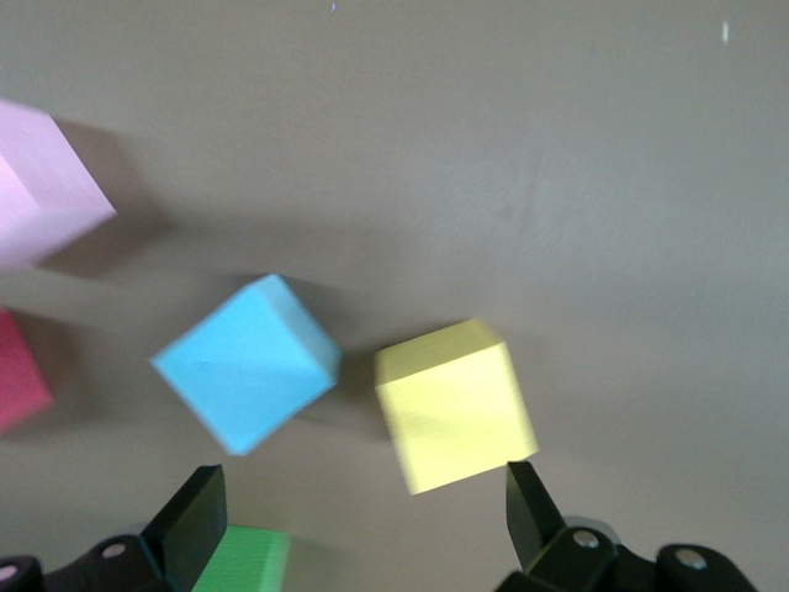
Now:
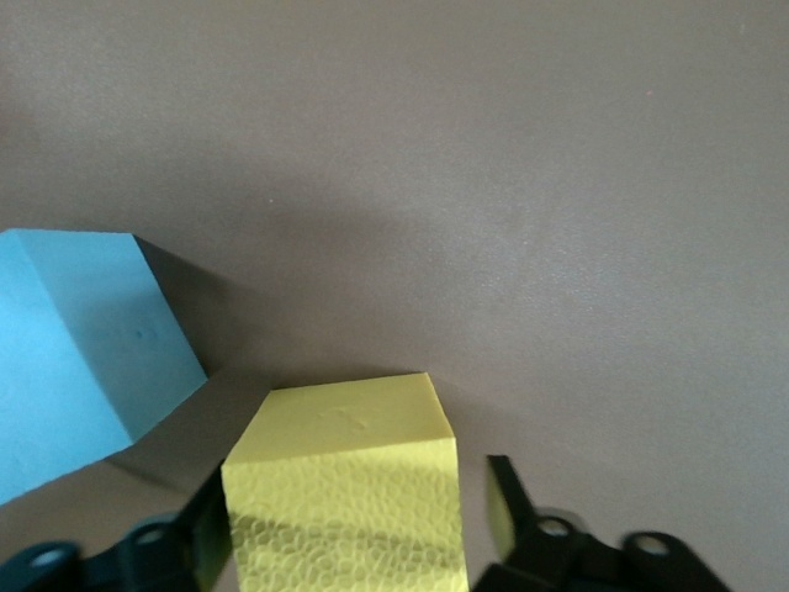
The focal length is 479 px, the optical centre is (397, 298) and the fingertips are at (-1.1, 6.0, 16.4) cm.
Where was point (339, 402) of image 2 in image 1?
[426, 345]
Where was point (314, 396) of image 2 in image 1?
[410, 345]
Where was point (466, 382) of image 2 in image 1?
[501, 318]
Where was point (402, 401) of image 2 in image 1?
[464, 337]
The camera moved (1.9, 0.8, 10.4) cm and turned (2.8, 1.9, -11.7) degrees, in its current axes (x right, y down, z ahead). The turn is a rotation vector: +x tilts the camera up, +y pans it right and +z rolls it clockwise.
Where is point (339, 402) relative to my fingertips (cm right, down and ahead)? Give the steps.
In image 1: (426, 345)
Lens distortion: small
Without the rotation = (426, 345) rotated by (-2.8, -1.9, 11.7) degrees = (398, 372)
Shift in x = 398 - 339 = 59 px
Pixels from centre = 398 - 397 = 1 px
Depth = (focal length * move right - pixels from centre * move ahead) / shift = (479 * 1.9 - 1 * 10.4) / 59 = (910.1 - 10.4) / 59 = 899.7 / 59 = 15.2 cm
Right of the camera = (x - centre x) * depth / focal length = (339 - 397) * 15.2 / 479 = -1.8 cm
Down from the camera = (y - centre y) * depth / focal length = (402 - 298) * 15.2 / 479 = 3.3 cm
From the fingertips = (right, down, depth) - fingertips = (-1.8, 3.3, 15.2) - (-1.1, 6.0, 16.4) = (-0.7, -2.7, -1.2) cm
Between the fingers? no
